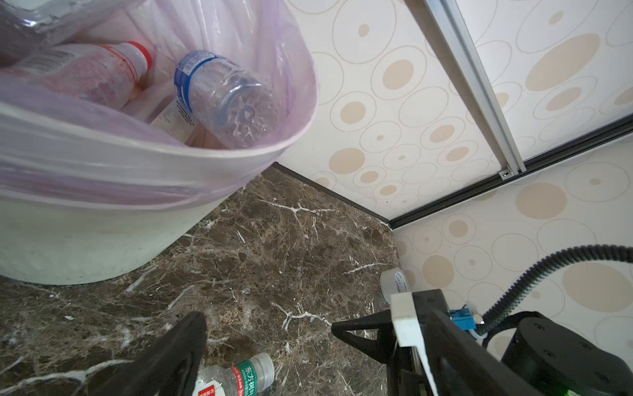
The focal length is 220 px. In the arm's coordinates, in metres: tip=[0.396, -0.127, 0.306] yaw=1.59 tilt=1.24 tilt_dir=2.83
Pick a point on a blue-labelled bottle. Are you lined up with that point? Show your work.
Blue-labelled bottle: at (223, 92)
Spot straight below the gripper: (143, 359)
Error right in the picture ≈ -0.057 m, ignoring height (the point only appears right of the landing spot because of the viewpoint)
Error up in the picture ≈ 0.176 m
Picture right, in the arm's axes = (cos(yaw), sin(yaw)) = (cos(1.59), sin(1.59)) = (-0.019, 1.000)
Picture up, in the arm's axes = (-sin(yaw), cos(yaw)) = (-1.000, -0.019)
Move = error right * picture right + error up * picture up = -0.057 * (-0.019, 1.000) + 0.176 * (-1.000, -0.019) = (-0.175, -0.060) m
Goal = tip + move = (0.396, -0.127) + (-0.175, -0.060) = (0.221, -0.187) m
Distance to move = sqrt((-0.175)^2 + (-0.060)^2) = 0.185 m
Lined up (within 0.02 m)? 0.185 >= 0.02, so no
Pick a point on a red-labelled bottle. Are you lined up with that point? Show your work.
Red-labelled bottle: at (86, 72)
Spot straight below the gripper: (143, 359)
Error right in the picture ≈ -0.144 m
Error up in the picture ≈ 0.165 m
Picture right, in the arm's axes = (cos(yaw), sin(yaw)) = (cos(1.59), sin(1.59)) = (-0.019, 1.000)
Picture up, in the arm's axes = (-sin(yaw), cos(yaw)) = (-1.000, -0.019)
Move = error right * picture right + error up * picture up = -0.144 * (-0.019, 1.000) + 0.165 * (-1.000, -0.019) = (-0.162, -0.147) m
Goal = tip + move = (0.396, -0.127) + (-0.162, -0.147) = (0.234, -0.274) m
Distance to move = sqrt((-0.162)^2 + (-0.147)^2) = 0.219 m
Lined up (within 0.02 m)? 0.219 >= 0.02, so no
